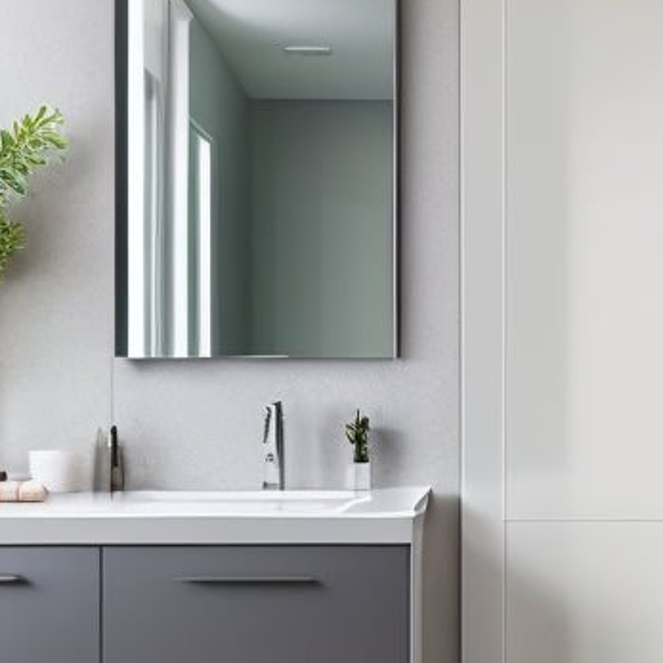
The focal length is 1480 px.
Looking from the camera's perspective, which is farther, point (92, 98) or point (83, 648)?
point (92, 98)

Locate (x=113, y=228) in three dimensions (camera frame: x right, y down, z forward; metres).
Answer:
(-0.50, -0.24, 3.47)

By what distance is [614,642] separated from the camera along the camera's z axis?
3.25 meters

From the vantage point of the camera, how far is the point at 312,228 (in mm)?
3401

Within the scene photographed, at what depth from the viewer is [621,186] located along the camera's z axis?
327 cm

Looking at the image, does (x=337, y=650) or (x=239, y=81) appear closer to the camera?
(x=337, y=650)

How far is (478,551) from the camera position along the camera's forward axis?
130 inches

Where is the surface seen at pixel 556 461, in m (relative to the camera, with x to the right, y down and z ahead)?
(0.51, 0.29, 3.28)

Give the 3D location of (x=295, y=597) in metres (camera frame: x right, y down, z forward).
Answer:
(-0.07, 0.52, 2.90)

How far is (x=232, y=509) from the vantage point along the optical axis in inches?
122

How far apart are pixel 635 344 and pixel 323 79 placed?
93cm

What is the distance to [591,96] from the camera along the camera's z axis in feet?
10.8

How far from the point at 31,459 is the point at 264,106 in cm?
96

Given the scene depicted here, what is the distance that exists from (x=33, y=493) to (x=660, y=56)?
65.5 inches

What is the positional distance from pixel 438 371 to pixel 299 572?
2.26ft

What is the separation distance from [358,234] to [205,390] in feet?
1.66

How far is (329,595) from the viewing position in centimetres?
290

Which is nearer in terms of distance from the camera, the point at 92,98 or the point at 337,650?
the point at 337,650

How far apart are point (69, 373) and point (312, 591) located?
904mm

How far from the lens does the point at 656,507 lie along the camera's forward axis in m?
3.25

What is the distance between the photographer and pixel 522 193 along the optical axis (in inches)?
130
